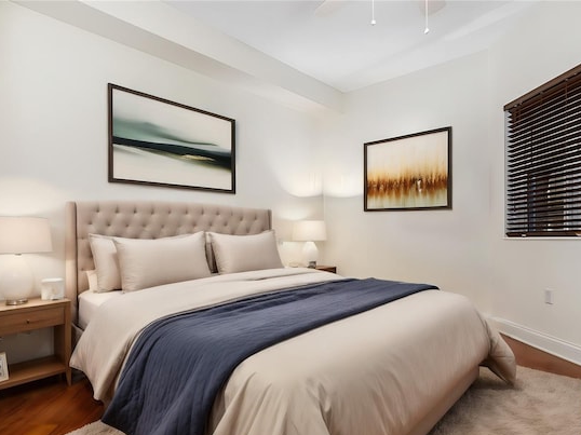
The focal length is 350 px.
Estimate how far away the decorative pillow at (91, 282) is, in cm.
262.5
